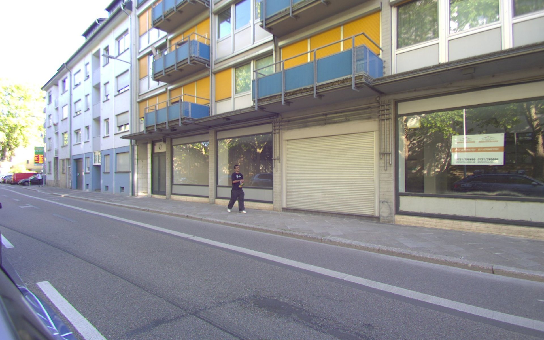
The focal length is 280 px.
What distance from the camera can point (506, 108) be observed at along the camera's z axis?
690 centimetres

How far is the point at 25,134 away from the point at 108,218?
85.1 m

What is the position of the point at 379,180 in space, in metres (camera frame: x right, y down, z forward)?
(3.21, 0.33, 8.13)

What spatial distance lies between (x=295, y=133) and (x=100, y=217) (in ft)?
26.0

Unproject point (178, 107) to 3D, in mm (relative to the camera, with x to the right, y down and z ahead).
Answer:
(-3991, -2678, 12596)

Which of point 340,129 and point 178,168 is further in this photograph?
point 178,168

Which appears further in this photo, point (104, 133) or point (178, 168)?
point (104, 133)

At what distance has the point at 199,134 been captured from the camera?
46.0ft

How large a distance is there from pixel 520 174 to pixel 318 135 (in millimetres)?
14908

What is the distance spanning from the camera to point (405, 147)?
8.26m

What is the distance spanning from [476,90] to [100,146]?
24770mm

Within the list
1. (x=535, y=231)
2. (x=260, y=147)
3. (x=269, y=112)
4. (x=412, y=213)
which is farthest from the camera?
(x=260, y=147)

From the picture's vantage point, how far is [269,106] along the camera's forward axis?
9.44 metres

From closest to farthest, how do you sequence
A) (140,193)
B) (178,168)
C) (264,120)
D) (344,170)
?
(344,170), (264,120), (178,168), (140,193)

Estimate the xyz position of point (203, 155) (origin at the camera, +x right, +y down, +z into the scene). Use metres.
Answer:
(-3.96, -0.82, 17.46)

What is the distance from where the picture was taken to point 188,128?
44.6 feet

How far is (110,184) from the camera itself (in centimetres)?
2160

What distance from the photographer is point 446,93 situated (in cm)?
704

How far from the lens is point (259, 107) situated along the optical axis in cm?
940

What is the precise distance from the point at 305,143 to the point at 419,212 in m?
4.11

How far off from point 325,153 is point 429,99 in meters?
3.30

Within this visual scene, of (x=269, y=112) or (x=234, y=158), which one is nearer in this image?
(x=269, y=112)

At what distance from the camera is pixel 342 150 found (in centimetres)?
891
